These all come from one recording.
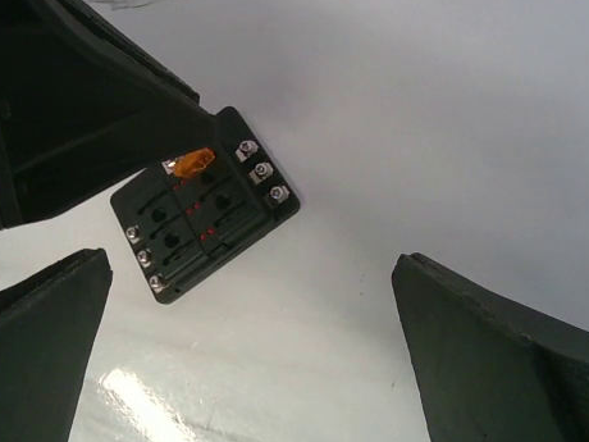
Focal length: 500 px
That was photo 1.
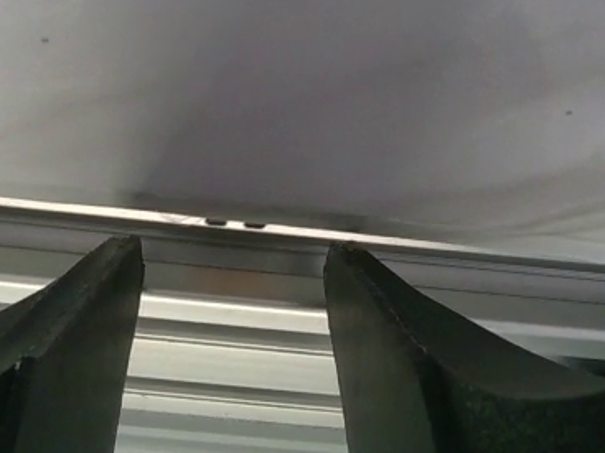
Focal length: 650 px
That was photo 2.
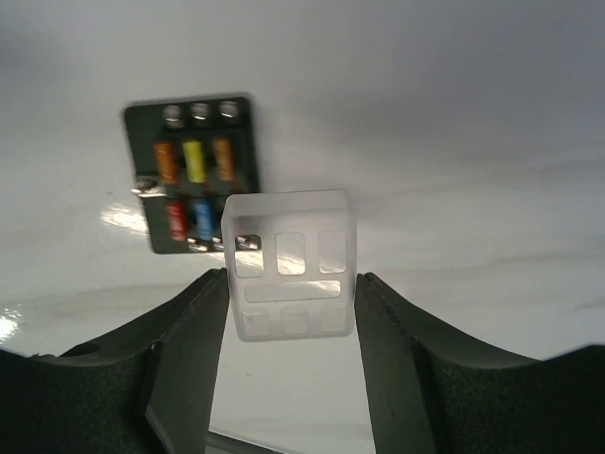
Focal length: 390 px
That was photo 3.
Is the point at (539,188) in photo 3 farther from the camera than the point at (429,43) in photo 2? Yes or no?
yes
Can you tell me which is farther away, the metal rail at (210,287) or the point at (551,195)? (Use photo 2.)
the metal rail at (210,287)
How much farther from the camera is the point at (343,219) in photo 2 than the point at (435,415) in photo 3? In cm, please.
7.0 centimetres
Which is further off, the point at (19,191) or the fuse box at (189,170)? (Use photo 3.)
the point at (19,191)
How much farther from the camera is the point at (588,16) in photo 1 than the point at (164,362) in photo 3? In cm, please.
14.7 centimetres
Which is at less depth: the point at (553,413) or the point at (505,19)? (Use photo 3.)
the point at (553,413)
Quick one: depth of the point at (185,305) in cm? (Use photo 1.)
24.5 centimetres
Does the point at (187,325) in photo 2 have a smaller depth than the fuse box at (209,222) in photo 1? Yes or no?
yes
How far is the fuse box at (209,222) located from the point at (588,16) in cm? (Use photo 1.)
19.2 centimetres
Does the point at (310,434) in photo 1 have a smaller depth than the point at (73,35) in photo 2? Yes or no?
no
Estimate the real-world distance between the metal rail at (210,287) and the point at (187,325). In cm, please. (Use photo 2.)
1.5 centimetres
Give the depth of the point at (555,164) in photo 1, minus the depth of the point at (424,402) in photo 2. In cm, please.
13.5 centimetres
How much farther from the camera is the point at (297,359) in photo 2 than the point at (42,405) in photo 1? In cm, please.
7.1 centimetres
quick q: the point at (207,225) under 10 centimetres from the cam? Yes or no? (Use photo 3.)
no
